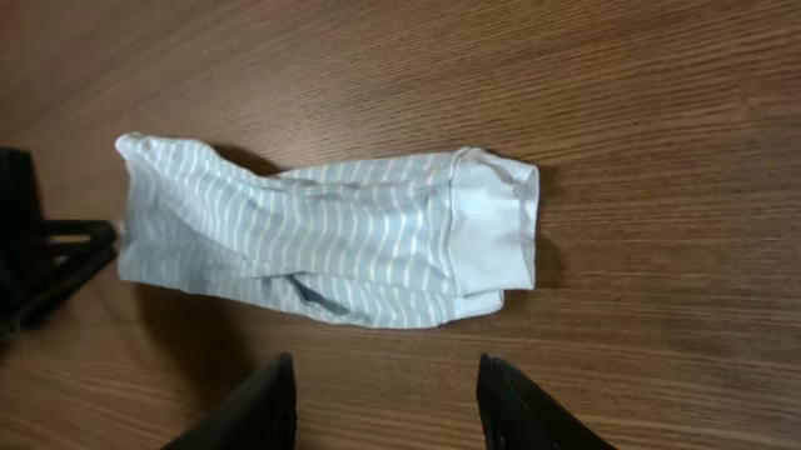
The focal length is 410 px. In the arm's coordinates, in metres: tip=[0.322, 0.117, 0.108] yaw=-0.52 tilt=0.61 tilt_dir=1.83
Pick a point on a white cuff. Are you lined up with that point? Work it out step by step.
White cuff: at (493, 238)
Going straight down, the gripper lands at: (500, 295)
Offset right in the picture ~ -0.003 m
Offset up in the picture ~ 0.027 m
Picture right, in the arm's axes = (cos(yaw), sin(yaw)) = (cos(-0.52), sin(-0.52)) = (0.868, -0.497)
Picture up, in the arm's axes = (-sin(yaw), cos(yaw)) = (0.497, 0.868)
Move = offset right * picture right + offset up * picture up = -0.003 * (0.868, -0.497) + 0.027 * (0.497, 0.868) = (0.011, 0.025) m
Goal = tip + move = (0.322, 0.117) + (0.011, 0.025) = (0.333, 0.142) m
Distance to move = sqrt(0.011**2 + 0.025**2) = 0.027 m
Lined up (within 0.02 m)? 0.027 >= 0.02, so no
